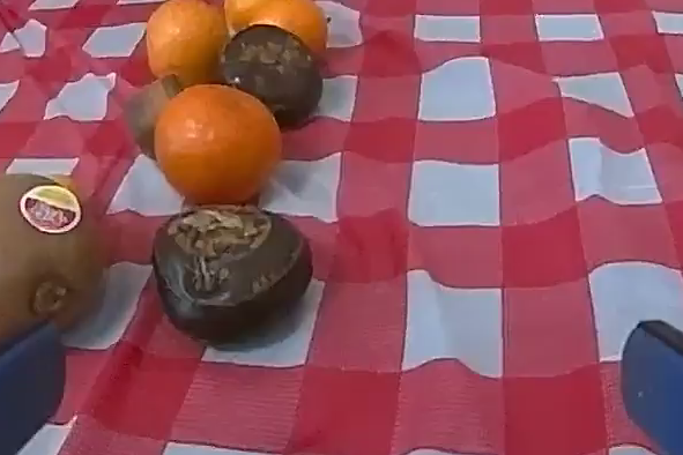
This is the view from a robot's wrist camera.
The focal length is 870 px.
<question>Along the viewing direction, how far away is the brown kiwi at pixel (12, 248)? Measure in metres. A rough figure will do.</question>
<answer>Roughly 0.22 metres</answer>
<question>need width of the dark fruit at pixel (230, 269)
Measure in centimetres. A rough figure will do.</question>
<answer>Roughly 4 centimetres</answer>
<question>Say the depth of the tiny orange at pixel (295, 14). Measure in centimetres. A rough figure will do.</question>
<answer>Roughly 35 centimetres</answer>
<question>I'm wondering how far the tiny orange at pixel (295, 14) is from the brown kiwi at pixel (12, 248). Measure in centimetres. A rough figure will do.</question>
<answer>Roughly 17 centimetres</answer>
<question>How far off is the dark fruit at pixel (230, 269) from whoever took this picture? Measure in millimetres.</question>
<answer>Roughly 224 millimetres</answer>
